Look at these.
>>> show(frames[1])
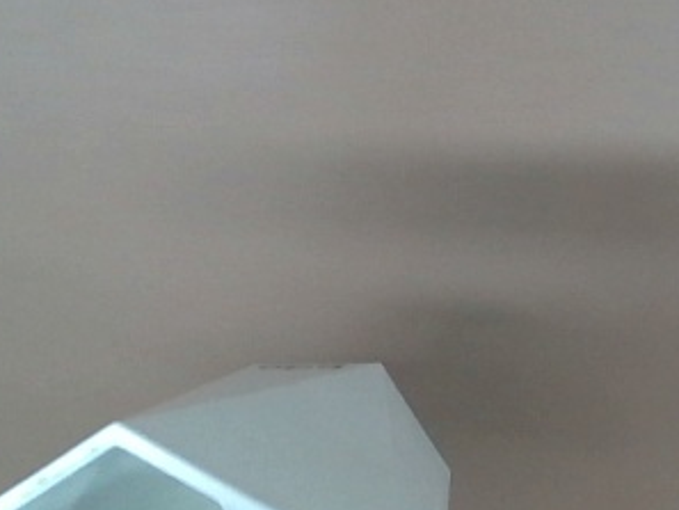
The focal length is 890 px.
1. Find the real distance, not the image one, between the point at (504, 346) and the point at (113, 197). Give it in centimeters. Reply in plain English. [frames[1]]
18.7 centimeters
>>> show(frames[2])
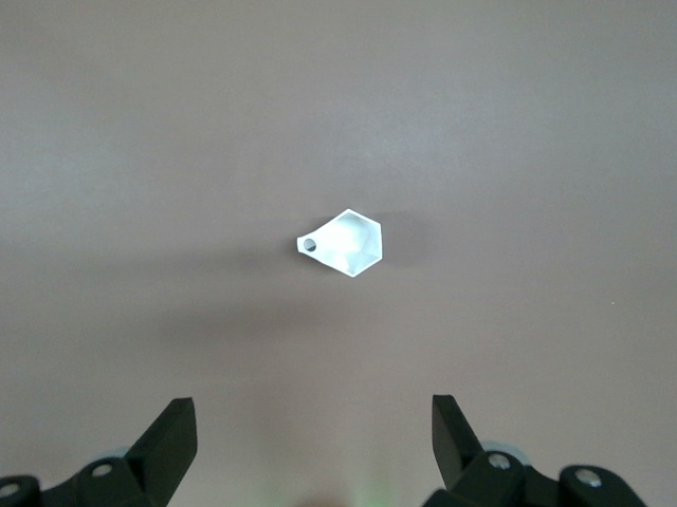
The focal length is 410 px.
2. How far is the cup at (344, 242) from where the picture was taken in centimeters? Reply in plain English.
I'd say 60.4 centimeters.
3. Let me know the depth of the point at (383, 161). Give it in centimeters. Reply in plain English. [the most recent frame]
Its depth is about 59.4 centimeters.
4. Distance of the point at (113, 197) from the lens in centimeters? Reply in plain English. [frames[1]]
40.8 centimeters or so.
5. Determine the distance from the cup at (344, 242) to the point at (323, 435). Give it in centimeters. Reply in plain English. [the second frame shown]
My estimate is 32.4 centimeters.
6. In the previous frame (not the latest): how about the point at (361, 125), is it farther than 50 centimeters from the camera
no
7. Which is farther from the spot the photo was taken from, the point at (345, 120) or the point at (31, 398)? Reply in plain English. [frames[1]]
The more distant is the point at (31, 398).
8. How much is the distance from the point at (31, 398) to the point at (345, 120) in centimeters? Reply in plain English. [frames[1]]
Somewhere around 22.4 centimeters.
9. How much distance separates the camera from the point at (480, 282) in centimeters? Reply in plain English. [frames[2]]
Around 62.2 centimeters.
